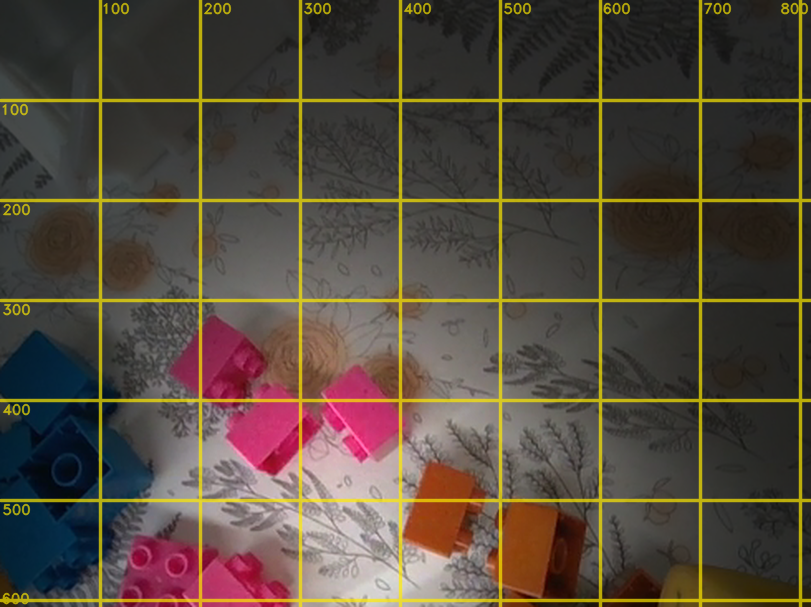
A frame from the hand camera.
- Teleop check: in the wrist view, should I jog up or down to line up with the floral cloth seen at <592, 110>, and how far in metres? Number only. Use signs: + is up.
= 0.05
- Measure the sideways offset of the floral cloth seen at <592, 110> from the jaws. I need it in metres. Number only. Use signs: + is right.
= 0.13
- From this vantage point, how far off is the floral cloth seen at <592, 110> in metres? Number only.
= 0.31
